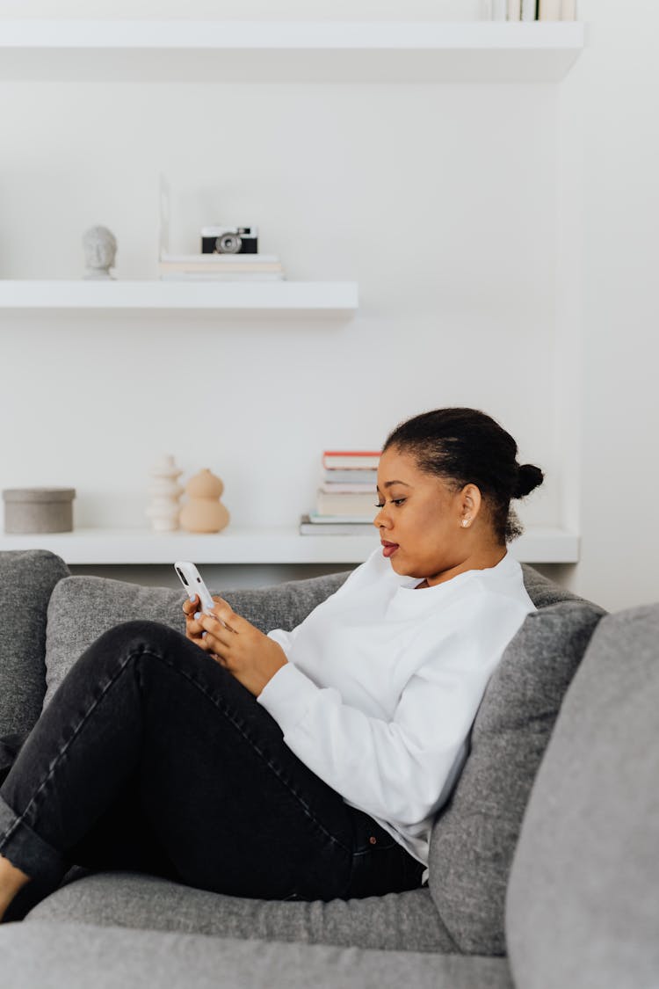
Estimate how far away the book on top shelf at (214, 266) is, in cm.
252.0
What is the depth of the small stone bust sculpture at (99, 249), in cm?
255.5
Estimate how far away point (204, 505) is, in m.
2.584
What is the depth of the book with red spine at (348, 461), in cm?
258.4
